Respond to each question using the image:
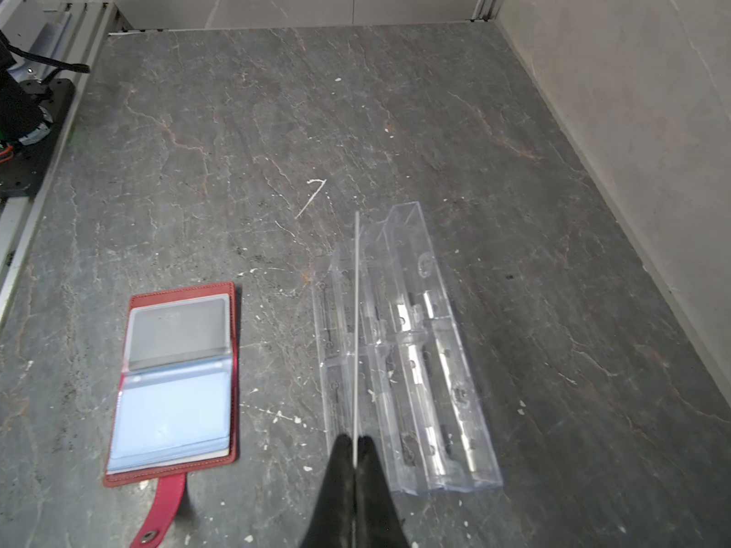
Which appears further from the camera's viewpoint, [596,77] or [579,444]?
[596,77]

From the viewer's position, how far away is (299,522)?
0.812 feet

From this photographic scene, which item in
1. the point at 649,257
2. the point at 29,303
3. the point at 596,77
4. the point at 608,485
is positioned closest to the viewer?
the point at 608,485

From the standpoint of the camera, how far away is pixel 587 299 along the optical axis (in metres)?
0.357

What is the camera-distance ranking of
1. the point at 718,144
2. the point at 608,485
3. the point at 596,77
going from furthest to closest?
the point at 596,77 → the point at 718,144 → the point at 608,485

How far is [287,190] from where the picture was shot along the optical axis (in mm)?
390

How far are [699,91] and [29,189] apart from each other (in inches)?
30.22

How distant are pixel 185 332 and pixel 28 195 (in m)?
0.279

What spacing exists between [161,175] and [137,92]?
16.8cm

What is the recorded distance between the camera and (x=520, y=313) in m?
0.343

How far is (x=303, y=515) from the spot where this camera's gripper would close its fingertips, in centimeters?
21.1

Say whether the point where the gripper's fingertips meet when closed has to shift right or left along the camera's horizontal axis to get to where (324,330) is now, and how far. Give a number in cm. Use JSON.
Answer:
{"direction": "left", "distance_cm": 3.9}

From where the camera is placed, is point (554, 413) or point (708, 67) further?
point (708, 67)

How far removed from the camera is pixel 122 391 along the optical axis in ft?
0.879

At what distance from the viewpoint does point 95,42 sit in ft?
1.615

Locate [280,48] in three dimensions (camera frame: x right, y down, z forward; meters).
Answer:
(-0.146, -0.362, 0.521)

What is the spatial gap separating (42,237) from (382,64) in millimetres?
524

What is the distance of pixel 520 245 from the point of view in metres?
0.381

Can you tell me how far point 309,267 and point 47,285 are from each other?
0.273 metres

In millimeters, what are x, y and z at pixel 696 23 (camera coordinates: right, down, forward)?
(354, -252, 343)

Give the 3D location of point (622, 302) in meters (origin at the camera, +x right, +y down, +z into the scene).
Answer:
(0.291, 0.031, 0.358)

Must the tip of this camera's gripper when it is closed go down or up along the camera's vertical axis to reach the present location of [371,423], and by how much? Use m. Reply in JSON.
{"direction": "down", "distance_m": 0.077}

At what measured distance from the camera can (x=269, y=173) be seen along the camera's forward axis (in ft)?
1.310

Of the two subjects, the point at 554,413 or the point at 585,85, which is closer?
the point at 554,413

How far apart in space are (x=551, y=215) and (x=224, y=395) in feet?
1.400

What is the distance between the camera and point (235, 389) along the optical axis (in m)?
0.282

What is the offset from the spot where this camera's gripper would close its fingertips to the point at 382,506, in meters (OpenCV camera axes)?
(0.008, -0.004, -0.029)
